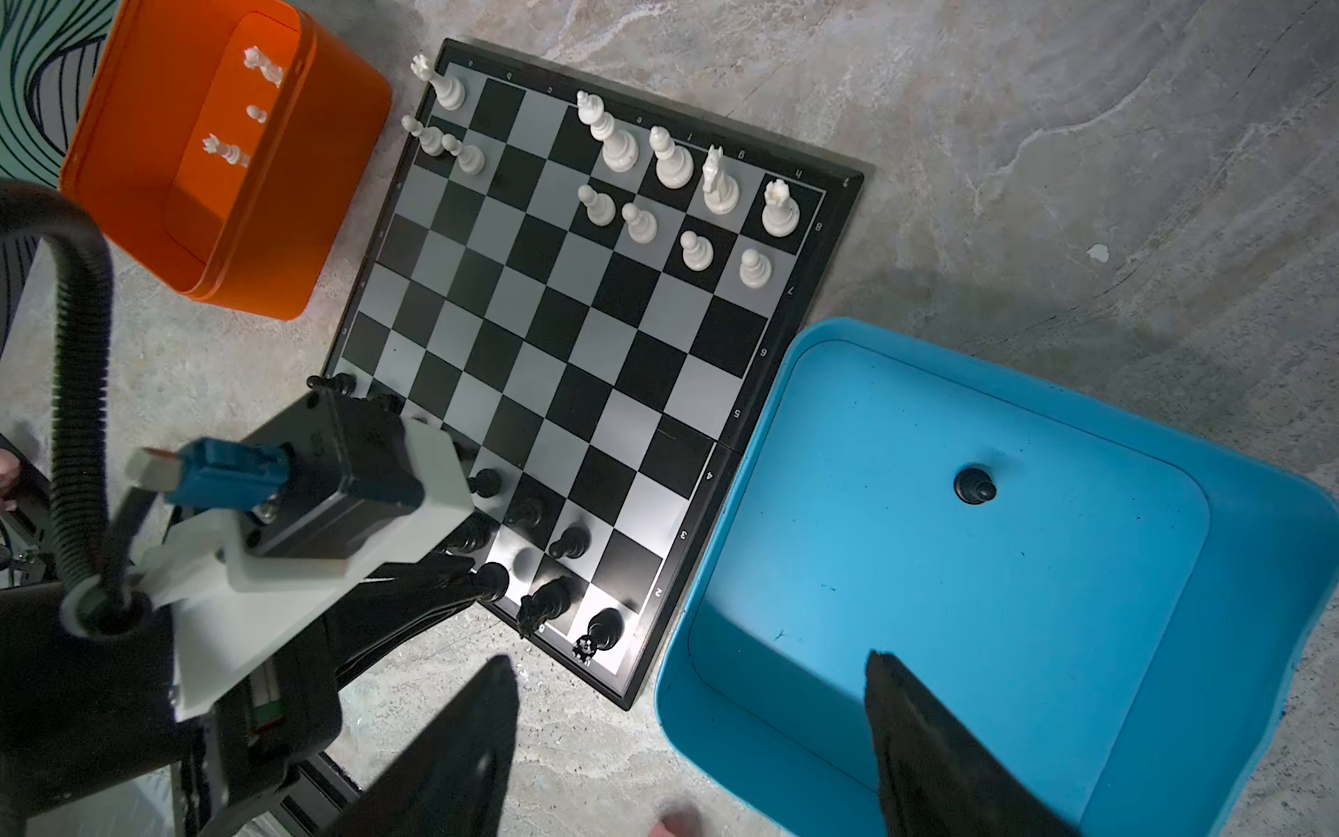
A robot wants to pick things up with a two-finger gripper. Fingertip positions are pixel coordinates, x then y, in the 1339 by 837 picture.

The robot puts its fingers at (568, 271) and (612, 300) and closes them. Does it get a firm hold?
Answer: No

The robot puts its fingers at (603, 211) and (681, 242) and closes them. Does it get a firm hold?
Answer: No

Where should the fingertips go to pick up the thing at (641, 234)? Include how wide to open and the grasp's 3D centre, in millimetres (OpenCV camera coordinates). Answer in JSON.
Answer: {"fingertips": [[618, 213], [666, 238]], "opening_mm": 32, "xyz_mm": [-25, -92, 250]}

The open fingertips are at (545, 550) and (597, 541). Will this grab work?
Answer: Yes

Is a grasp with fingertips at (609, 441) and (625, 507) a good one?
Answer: No

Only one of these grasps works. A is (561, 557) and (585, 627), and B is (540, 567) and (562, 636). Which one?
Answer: B

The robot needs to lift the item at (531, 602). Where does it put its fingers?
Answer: [[511, 613], [589, 591]]

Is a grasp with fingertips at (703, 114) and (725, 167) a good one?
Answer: No

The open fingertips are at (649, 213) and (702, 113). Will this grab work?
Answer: Yes

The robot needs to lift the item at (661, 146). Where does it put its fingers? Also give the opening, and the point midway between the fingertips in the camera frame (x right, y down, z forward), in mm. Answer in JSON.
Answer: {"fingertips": [[650, 186], [700, 143]], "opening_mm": 33, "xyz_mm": [-7, -120, 244]}

